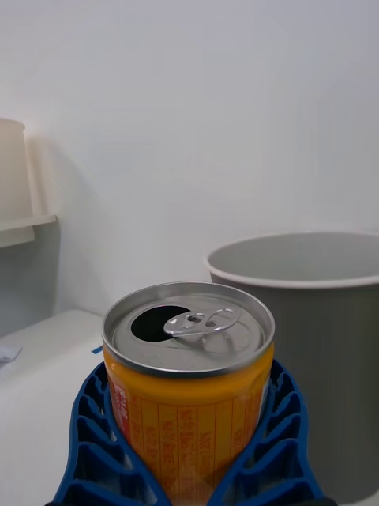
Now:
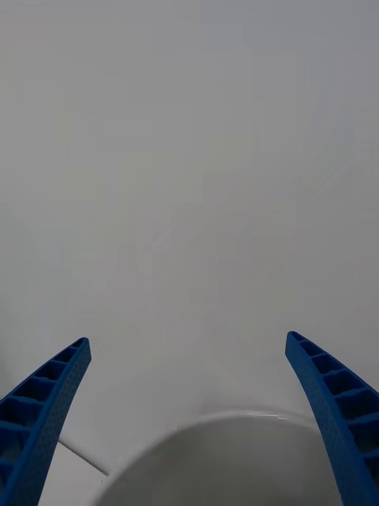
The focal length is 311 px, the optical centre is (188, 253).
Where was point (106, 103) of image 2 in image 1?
[223, 59]
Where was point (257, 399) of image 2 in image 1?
[305, 230]
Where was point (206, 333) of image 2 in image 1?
[274, 192]
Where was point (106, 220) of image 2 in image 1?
[212, 133]
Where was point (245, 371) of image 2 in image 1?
[298, 211]
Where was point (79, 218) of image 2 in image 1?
[192, 136]
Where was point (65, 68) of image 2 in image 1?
[198, 42]
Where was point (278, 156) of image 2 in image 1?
[322, 73]
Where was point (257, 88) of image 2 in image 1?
[313, 39]
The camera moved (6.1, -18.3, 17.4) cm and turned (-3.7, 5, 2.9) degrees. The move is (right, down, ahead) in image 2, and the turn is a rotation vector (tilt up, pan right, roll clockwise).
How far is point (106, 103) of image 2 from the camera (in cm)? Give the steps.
In image 1: (223, 59)
Lens distortion: small
Corrected for the turn = (223, 59) rotated by (3.7, -5, -2.9) degrees = (186, 30)
Parallax in x = 186 − 106 = 80 px
Pixels from centre = 186 − 188 = -2 px
Depth = (focal length × move right − pixels from centre × move ahead) / parallax = (311 × 6.1 − (-2) × 17.4) / 80 = (1897.1 − (-34.8)) / 80 = 1931.9 / 80 = 24.1 cm
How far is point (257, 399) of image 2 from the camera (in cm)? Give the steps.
In image 1: (305, 230)
Lens distortion: small
Corrected for the turn = (305, 230) rotated by (3.7, -5, -2.9) degrees = (274, 206)
Parallax in y = 206 − 399 = -193 px
Pixels from centre = 206 − 253 = -47 px
Depth = (focal length × move down − pixels from centre × move ahead) / parallax = (311 × (-18.3) − (-47) × 17.4) / (-193) = (-5691.3 − (-817.8)) / (-193) = -4873.5 / (-193) = 25.3 cm
